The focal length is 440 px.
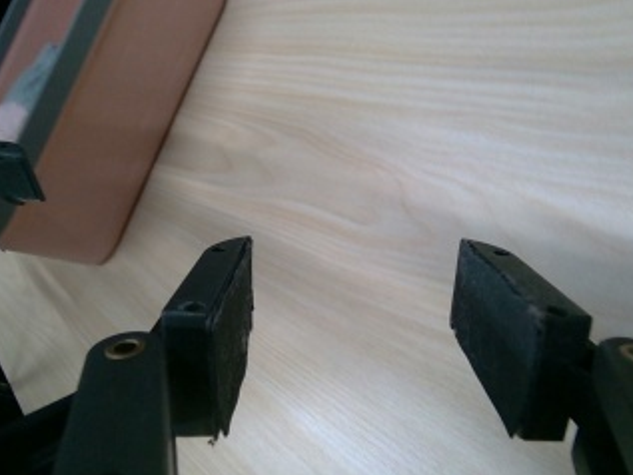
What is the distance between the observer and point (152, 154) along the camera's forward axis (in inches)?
12.77

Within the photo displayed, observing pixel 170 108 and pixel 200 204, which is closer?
pixel 200 204

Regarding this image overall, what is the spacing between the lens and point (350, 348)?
0.186 metres

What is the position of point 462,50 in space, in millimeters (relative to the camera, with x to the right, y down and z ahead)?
(66, -85, 197)

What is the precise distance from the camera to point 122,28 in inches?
11.10

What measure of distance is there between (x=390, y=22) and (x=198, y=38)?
16.6cm

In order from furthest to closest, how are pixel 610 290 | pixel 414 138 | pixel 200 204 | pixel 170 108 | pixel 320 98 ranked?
pixel 170 108
pixel 200 204
pixel 320 98
pixel 414 138
pixel 610 290

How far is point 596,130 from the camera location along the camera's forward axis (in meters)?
0.153

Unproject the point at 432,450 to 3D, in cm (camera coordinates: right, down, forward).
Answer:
(4.1, 7.6, 15.4)

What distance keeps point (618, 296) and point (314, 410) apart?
0.122 m

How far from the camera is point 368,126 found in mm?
217

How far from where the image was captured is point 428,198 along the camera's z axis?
0.607ft

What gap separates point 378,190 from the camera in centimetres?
20.1

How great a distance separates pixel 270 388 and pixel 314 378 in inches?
1.02

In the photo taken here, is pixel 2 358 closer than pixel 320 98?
No

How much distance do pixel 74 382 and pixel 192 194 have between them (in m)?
0.164

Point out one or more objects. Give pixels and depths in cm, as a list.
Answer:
- bin (112, 118): 29.4 cm

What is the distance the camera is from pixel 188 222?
283 mm
